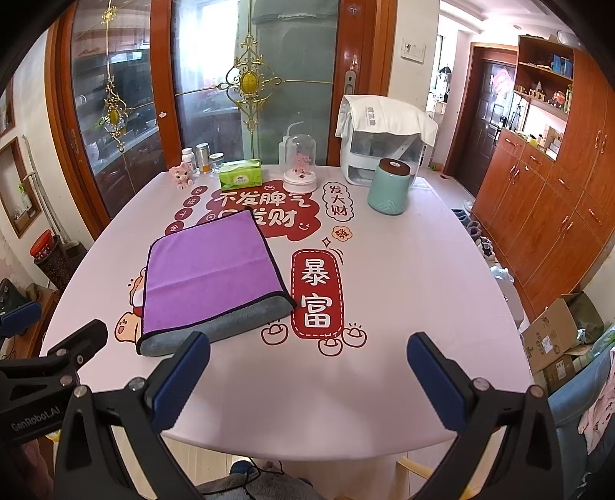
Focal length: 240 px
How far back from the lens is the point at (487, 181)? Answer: It's about 166.0 centimetres away.
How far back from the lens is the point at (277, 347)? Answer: It's about 35.8 centimetres away.
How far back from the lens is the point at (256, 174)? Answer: It's about 67.6 centimetres away.
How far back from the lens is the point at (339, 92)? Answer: It's about 65.8 centimetres away.
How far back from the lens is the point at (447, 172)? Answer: It's about 280.8 centimetres away.
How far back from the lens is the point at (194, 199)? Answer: It's about 65.3 centimetres away.
